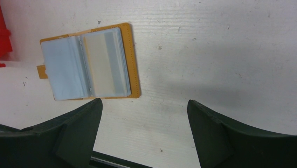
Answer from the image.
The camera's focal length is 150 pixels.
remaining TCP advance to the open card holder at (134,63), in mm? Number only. 75
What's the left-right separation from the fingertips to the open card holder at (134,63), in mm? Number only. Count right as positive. -15
